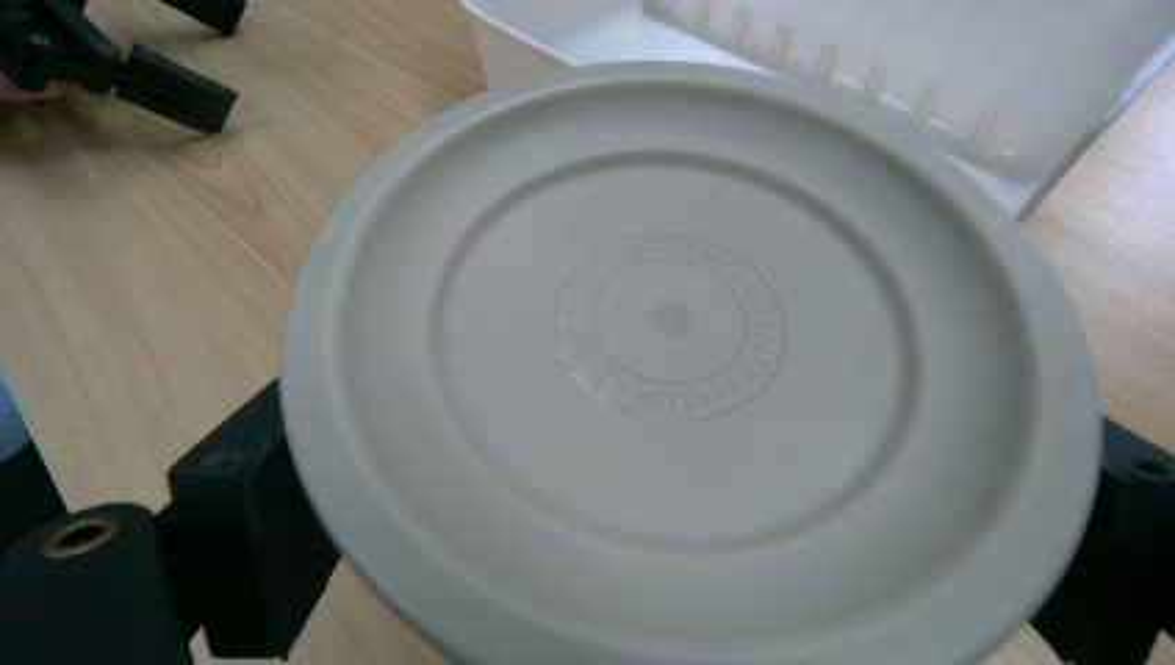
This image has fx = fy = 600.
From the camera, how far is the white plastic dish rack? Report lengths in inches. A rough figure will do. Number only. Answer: 9
